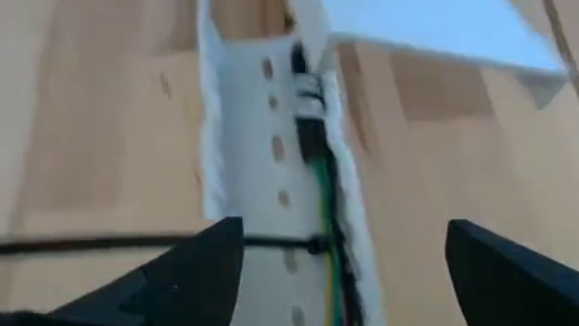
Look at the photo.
what depth is the spot at (373, 270) at
=> Approximately 170 mm
distance from camera to the spot at (148, 256)?
=> Approximately 179 mm
From this vantage point, how far off is the spot at (163, 0)?
=> Approximately 241 mm
What distance separates the spot at (269, 193) from the spot at (163, 0)?
=> Approximately 134 mm
how far away is the spot at (168, 9) from the camera in this shot
=> Approximately 238 mm
